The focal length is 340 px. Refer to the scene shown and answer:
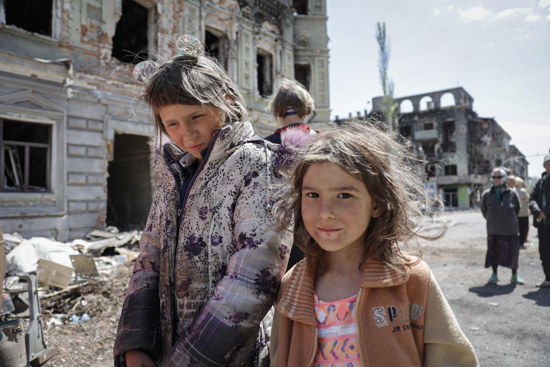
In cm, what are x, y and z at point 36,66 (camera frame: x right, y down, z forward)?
(-551, -270, 784)

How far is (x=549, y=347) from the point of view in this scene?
330 cm

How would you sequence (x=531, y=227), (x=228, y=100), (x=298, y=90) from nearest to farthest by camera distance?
(x=228, y=100), (x=298, y=90), (x=531, y=227)

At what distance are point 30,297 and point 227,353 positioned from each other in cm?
276

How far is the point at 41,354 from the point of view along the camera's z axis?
3021mm

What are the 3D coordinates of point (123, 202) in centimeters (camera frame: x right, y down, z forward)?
(-590, 74, 1316)

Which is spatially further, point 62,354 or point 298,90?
point 62,354

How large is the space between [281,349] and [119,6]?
36.5ft

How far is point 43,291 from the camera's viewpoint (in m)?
4.82

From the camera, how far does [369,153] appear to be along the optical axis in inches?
50.7

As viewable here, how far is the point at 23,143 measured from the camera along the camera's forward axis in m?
7.96

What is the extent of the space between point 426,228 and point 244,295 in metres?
13.7

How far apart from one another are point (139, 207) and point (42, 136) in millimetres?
4319

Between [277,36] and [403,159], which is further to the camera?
[277,36]

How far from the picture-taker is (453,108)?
38875 mm

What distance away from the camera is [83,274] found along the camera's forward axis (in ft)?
17.8

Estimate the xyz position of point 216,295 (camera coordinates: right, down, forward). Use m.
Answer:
(-0.19, 0.36, 1.10)

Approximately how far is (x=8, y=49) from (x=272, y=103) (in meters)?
8.11

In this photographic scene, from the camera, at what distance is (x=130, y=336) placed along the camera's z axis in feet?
4.21

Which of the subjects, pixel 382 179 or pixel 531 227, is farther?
pixel 531 227

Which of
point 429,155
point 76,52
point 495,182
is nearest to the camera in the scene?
point 495,182

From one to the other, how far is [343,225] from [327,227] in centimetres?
6

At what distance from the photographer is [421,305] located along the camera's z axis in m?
1.14
